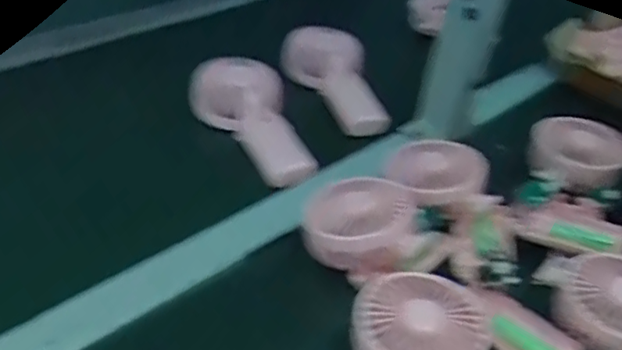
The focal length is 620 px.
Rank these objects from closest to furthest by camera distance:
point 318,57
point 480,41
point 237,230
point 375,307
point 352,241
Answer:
point 375,307
point 352,241
point 237,230
point 480,41
point 318,57

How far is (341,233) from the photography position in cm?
47.9

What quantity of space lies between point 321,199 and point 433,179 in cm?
12.9

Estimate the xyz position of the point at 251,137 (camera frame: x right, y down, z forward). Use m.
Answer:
(-0.059, -0.036, 0.609)

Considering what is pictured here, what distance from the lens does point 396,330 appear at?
0.42 m

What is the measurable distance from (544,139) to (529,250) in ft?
0.52

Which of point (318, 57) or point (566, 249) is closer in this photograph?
point (566, 249)

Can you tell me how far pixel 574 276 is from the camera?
18.96 inches

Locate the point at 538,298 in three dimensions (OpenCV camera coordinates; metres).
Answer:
(0.177, 0.095, 0.481)

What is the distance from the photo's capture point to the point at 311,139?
702mm

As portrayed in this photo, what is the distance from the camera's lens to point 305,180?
578mm

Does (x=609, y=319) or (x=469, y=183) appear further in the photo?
(x=469, y=183)

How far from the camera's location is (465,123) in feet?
2.21

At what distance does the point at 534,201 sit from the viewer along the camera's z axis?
0.55m

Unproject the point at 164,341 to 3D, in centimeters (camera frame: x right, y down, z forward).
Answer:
(-10.2, 11.6, 43.0)

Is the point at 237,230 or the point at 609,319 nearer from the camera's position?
the point at 609,319

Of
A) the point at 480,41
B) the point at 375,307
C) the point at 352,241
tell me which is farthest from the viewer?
the point at 480,41

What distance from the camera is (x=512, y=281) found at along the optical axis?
47.9 centimetres

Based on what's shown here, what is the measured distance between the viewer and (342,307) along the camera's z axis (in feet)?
1.58

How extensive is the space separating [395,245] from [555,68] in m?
0.43

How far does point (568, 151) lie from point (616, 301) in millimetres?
197

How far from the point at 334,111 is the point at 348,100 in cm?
2.2

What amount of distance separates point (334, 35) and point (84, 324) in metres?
0.42
